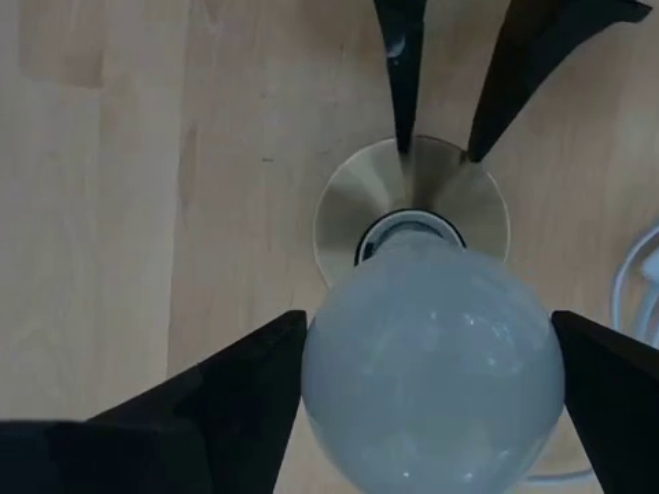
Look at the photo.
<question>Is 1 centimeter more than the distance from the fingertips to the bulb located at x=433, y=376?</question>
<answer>No.</answer>
